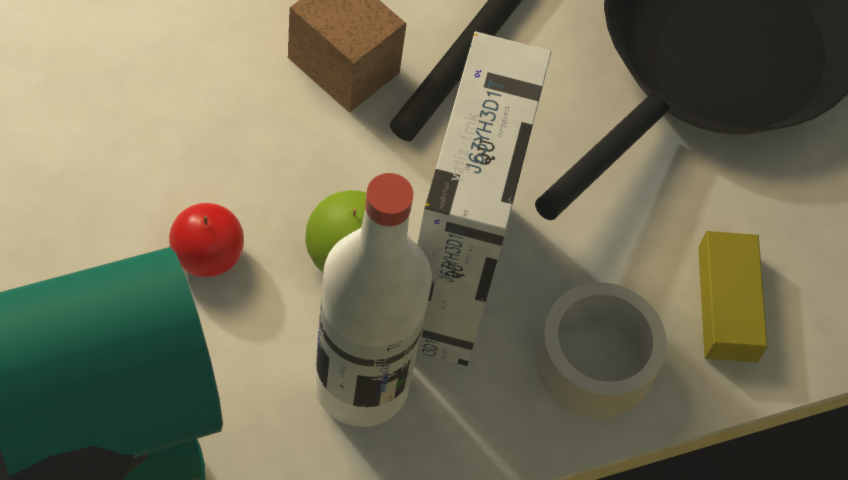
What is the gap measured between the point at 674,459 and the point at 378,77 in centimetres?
97.1

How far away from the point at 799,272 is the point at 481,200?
38.7 cm

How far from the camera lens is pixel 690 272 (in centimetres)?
138.9

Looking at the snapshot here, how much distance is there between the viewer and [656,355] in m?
1.295

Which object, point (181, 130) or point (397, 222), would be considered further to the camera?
point (181, 130)

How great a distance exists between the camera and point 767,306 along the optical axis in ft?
4.528

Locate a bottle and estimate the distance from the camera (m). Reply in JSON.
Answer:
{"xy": [372, 310], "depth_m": 1.124}

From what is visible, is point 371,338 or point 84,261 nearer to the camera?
point 371,338

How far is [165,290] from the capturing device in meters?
0.884

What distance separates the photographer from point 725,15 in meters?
1.518

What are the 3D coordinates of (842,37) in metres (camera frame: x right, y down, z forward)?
(0.380, -0.184, 1.495)

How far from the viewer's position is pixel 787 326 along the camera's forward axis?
4.504 feet

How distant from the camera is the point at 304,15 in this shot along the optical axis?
1.385 meters

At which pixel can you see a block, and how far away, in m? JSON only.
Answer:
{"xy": [732, 297], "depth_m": 1.345}

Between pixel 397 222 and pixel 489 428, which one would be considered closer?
pixel 397 222

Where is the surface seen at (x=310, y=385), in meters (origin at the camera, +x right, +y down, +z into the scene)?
(-0.090, 0.116, 1.307)

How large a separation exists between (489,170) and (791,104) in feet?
1.443

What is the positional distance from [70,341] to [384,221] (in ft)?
0.836

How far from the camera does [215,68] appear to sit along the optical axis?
1.442 meters
